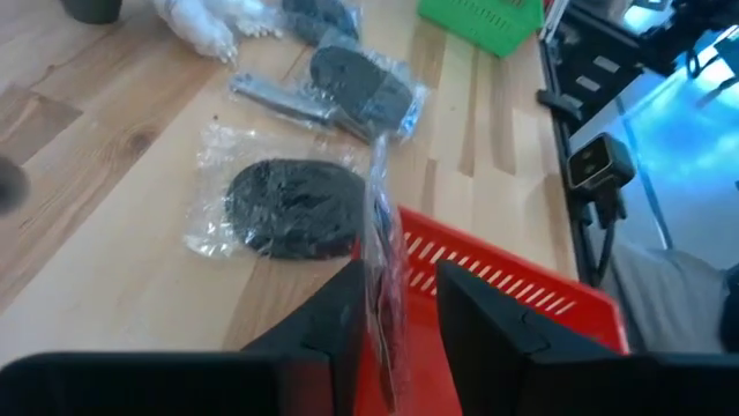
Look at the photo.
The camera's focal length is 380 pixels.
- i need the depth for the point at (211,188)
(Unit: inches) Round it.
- 9in
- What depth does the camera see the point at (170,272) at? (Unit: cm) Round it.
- 19cm
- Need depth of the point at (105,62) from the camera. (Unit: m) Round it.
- 0.25m
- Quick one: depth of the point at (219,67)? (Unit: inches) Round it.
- 11in
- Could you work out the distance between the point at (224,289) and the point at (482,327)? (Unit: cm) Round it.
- 16cm
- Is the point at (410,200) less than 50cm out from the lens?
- Yes
